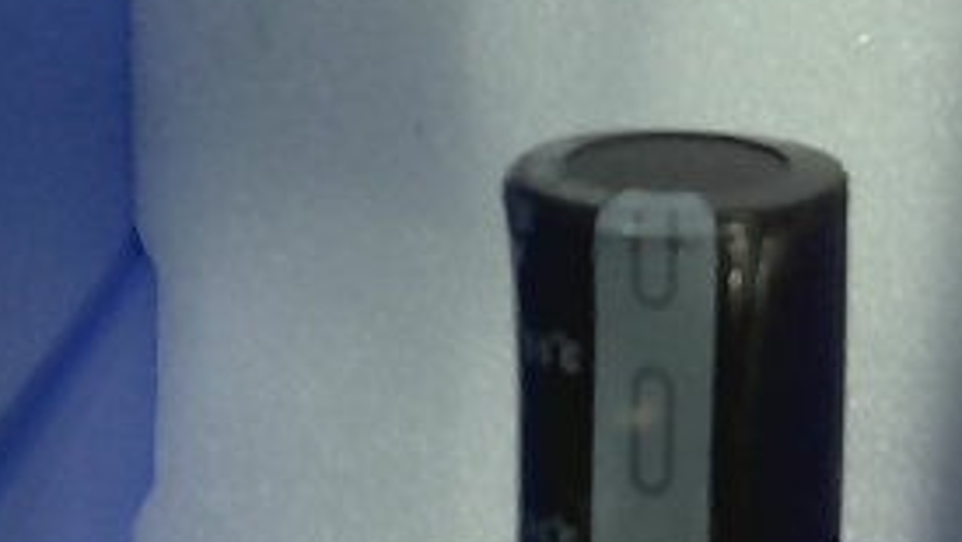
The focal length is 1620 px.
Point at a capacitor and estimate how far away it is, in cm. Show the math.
Location: (683, 260)
Edges: (522, 461), (841, 461)
Apparent size = 841 - 522 = 319 px
Real size ≈ 2.8 cm
Distance from the camera = focal length · real size / apparent size = 1620 · 2.8 / 319 = 14.2 cm
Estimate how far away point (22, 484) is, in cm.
17.4
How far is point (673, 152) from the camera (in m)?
0.147
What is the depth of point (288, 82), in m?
0.223
